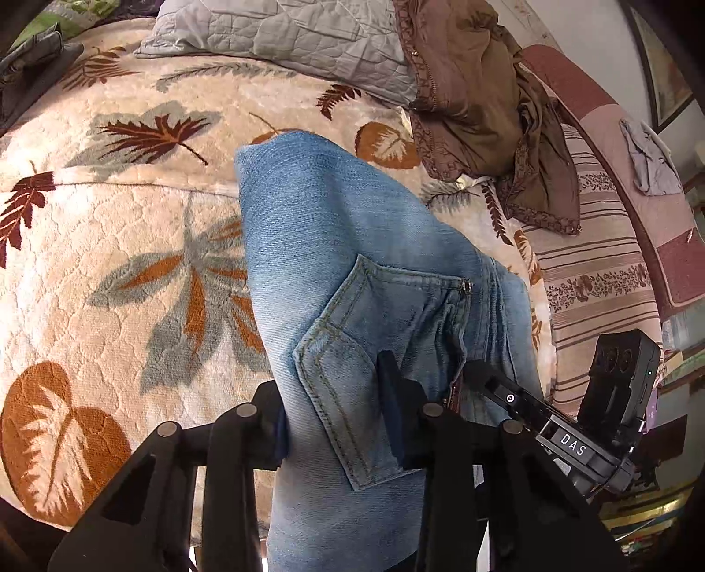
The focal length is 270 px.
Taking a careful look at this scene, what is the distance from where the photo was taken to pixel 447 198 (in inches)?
15.57

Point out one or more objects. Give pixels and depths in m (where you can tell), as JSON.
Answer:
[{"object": "brown jacket", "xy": [484, 97], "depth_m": 0.311}, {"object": "striped sheet", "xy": [594, 273]}, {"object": "grey quilted pillow", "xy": [287, 34]}, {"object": "leaf-patterned blanket", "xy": [110, 263], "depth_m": 0.137}]

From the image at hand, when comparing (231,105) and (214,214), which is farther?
(231,105)

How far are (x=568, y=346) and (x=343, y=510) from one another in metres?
0.543

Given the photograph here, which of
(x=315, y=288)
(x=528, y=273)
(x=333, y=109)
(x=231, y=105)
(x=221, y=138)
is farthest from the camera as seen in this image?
(x=528, y=273)

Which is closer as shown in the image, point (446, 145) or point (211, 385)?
point (211, 385)

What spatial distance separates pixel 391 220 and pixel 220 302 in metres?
0.120

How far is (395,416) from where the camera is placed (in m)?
0.080

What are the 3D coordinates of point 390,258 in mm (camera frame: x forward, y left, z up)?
(139, -27, 15)

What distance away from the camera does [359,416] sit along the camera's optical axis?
0.094 metres

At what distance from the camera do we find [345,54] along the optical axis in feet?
1.012

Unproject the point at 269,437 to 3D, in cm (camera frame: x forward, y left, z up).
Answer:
(6.9, 2.0, -4.4)

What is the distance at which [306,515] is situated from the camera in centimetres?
7.6

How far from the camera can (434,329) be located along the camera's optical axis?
0.498ft

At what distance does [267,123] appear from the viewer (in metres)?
0.267

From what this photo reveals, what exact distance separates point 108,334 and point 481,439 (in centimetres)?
19.5

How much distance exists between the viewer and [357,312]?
4.37 inches

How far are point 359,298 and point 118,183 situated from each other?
8.35 inches
